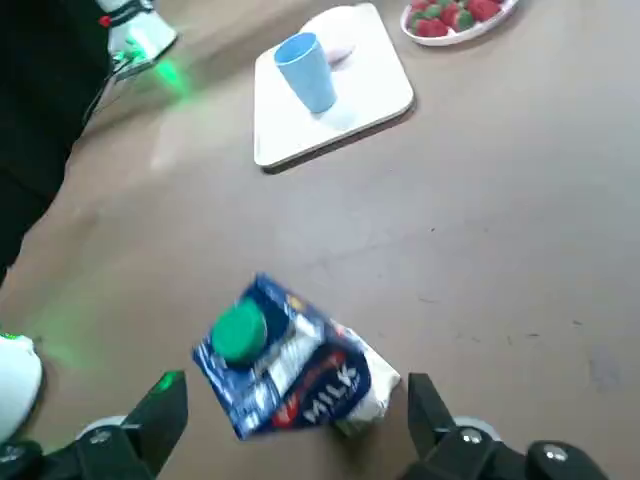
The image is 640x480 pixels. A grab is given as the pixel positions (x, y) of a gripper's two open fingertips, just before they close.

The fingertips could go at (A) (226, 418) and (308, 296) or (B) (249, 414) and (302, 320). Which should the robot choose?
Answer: A

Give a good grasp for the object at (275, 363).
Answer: [[223, 414], [322, 301]]

